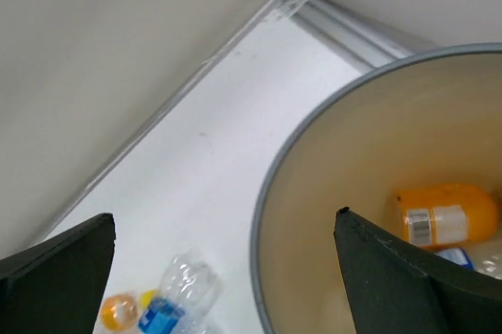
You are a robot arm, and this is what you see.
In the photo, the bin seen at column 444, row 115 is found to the right of the gripper.
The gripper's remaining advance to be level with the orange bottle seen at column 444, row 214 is 117 mm.
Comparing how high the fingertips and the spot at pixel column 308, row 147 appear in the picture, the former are lower.
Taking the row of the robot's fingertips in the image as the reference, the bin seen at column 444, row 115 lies above it.
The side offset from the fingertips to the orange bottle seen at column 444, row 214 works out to 205 mm to the right.
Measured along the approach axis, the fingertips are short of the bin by 125 mm.
